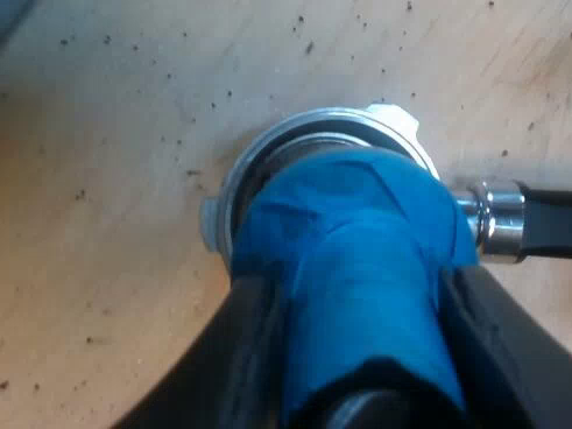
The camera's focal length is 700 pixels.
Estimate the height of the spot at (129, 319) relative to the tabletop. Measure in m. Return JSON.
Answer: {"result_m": 0.000}
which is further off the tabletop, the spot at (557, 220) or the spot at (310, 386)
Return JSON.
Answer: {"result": "spot at (310, 386)"}
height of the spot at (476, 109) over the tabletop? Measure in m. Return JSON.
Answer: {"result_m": 0.000}
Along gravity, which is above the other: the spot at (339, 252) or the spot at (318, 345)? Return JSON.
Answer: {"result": "spot at (318, 345)"}
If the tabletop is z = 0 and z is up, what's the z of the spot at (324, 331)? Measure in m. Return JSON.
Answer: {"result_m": 0.123}
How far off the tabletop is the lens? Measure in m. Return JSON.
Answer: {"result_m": 0.215}
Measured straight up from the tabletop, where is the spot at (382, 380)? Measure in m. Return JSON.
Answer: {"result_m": 0.132}
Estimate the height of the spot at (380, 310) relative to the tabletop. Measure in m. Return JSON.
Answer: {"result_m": 0.123}
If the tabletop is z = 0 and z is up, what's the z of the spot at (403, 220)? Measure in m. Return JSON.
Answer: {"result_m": 0.087}
